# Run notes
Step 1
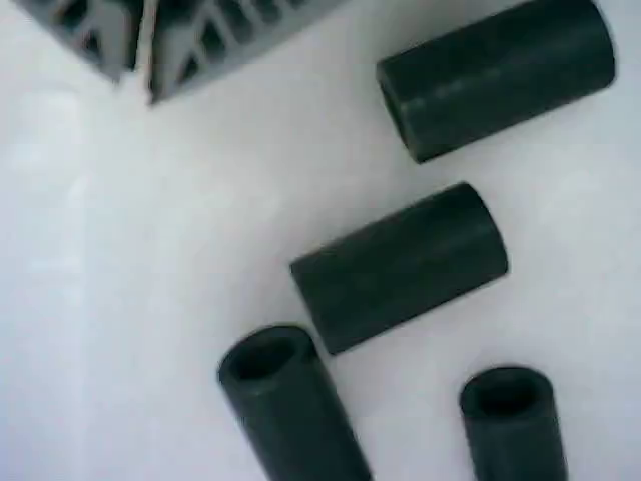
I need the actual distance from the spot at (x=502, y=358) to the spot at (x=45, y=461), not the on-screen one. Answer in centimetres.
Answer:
16 cm
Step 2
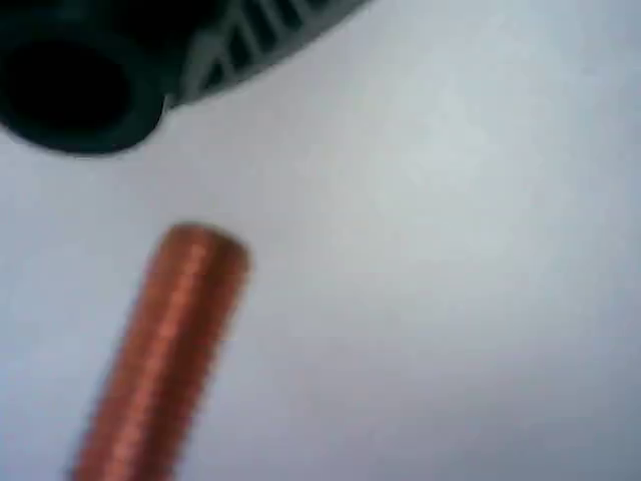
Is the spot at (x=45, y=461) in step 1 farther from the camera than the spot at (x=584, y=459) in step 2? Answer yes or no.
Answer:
No
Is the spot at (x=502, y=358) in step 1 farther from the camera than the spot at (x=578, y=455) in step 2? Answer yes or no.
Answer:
No
